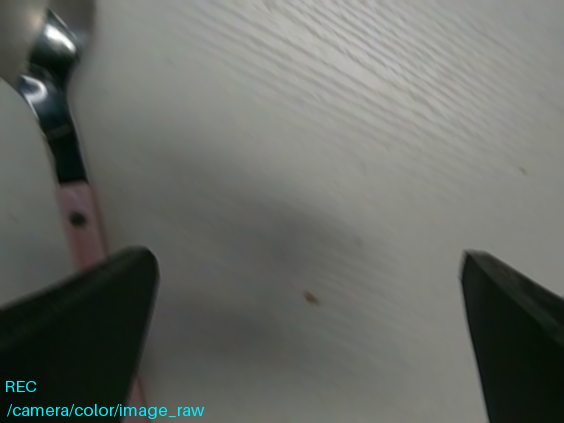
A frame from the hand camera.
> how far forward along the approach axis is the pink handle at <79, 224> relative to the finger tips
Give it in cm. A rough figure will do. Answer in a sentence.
Projected onto the approach axis, the distance from the fingertips to the pink handle at <79, 224> comes to 4 cm.
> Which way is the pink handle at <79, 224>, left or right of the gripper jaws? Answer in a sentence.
Measured against the claw, the pink handle at <79, 224> lies left.
